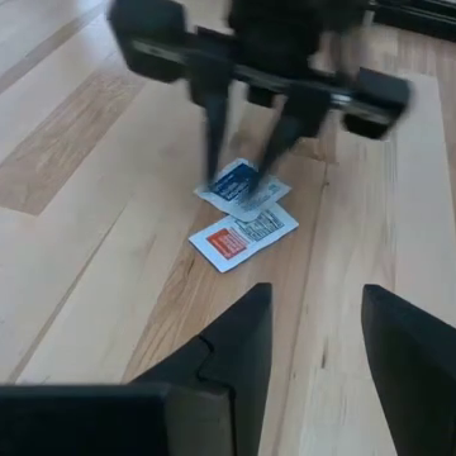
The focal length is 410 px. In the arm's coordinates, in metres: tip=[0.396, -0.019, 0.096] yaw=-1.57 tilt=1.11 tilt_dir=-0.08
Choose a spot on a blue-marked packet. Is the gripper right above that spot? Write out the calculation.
Blue-marked packet: at (241, 185)
Where the gripper would land: (263, 427)
Error right in the picture: about -0.021 m
Error up in the picture: about 0.156 m
Picture right, in the arm's axes = (cos(yaw), sin(yaw)) = (cos(-1.57), sin(-1.57)) = (0.001, -1.000)
Picture up, in the arm's axes = (-sin(yaw), cos(yaw)) = (1.000, 0.001)
Move = error right * picture right + error up * picture up = -0.021 * (0.001, -1.000) + 0.156 * (1.000, 0.001) = (0.156, 0.021) m
New position = tip + move = (0.396, -0.019) + (0.156, 0.021) = (0.552, 0.002) m
Length of the move = sqrt(0.156^2 + 0.021^2) = 0.157 m
Lined up (within 0.02 m)? 0.157 >= 0.02, so no
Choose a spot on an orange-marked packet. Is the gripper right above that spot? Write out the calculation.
Orange-marked packet: at (243, 234)
Where the gripper would land: (263, 427)
Error right in the picture: about -0.017 m
Error up in the picture: about 0.112 m
Picture right, in the arm's axes = (cos(yaw), sin(yaw)) = (cos(-1.57), sin(-1.57)) = (0.001, -1.000)
Picture up, in the arm's axes = (-sin(yaw), cos(yaw)) = (1.000, 0.001)
Move = error right * picture right + error up * picture up = -0.017 * (0.001, -1.000) + 0.112 * (1.000, 0.001) = (0.112, 0.017) m
New position = tip + move = (0.396, -0.019) + (0.112, 0.017) = (0.508, -0.002) m
Length of the move = sqrt(0.112^2 + 0.017^2) = 0.113 m
Lined up (within 0.02 m)? 0.113 >= 0.02, so no
